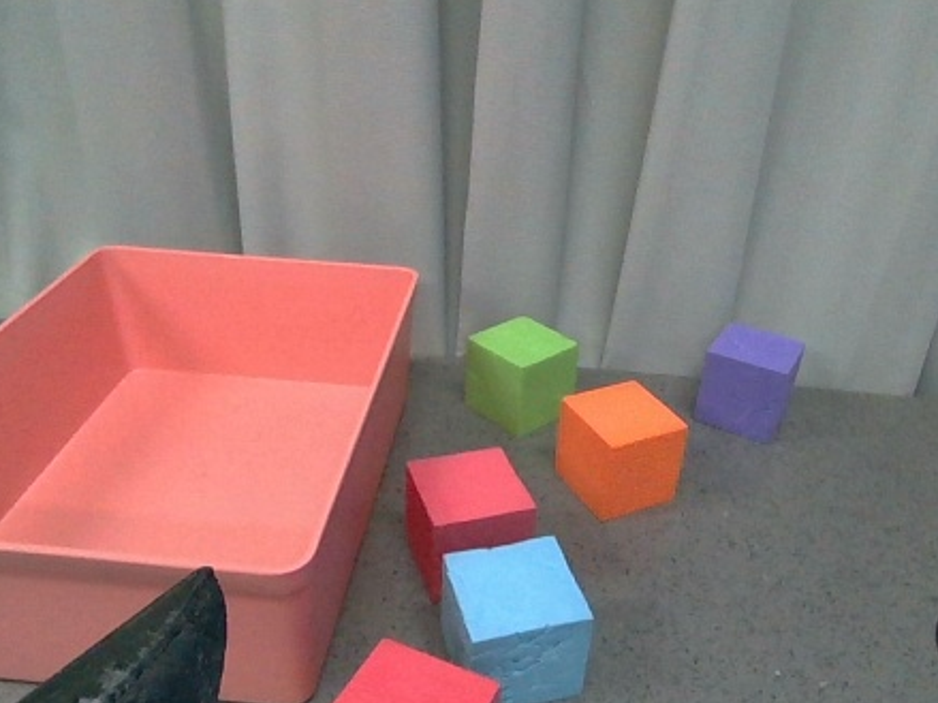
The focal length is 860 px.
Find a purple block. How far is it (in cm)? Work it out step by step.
Location: (751, 364)
Edges: (733, 429), (762, 329)
Apparent size = sqrt((762 - 733)^2 + (429 - 329)^2) = 104 px
Actual size ≈ 8.0 cm
Depth = focal length * actual size / apparent size = 860 * 8.0 / 104 = 66.2 cm
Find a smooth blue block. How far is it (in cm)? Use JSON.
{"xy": [513, 605], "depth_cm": 40.9}
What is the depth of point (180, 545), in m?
0.513
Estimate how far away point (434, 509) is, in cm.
46.5
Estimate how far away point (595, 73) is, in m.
0.607
